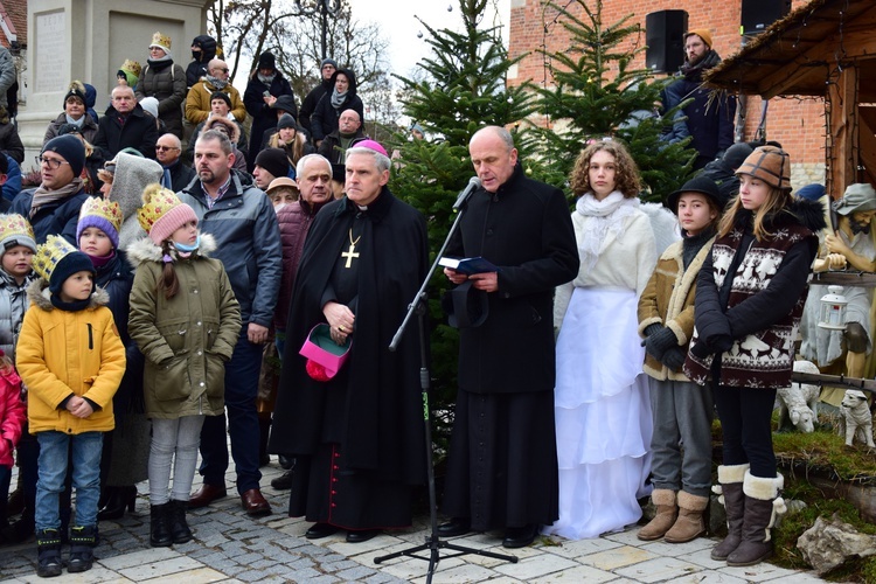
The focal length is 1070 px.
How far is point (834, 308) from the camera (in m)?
6.582
